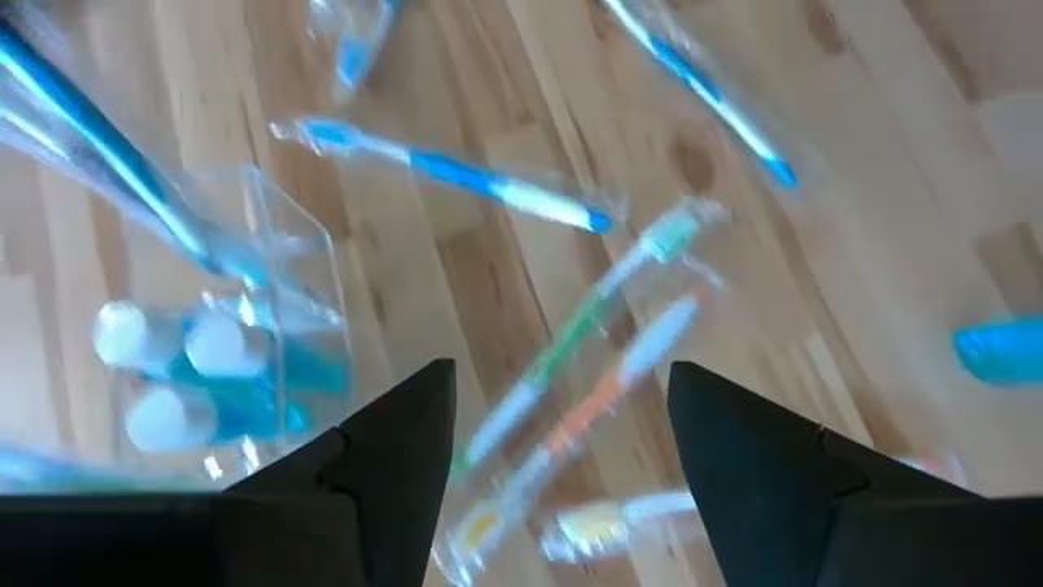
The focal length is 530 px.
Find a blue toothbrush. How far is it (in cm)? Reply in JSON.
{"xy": [328, 136], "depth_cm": 31.5}
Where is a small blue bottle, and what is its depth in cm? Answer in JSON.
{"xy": [998, 348], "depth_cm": 24.0}
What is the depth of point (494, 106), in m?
0.317
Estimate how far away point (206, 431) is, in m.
0.197
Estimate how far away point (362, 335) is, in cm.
29.1
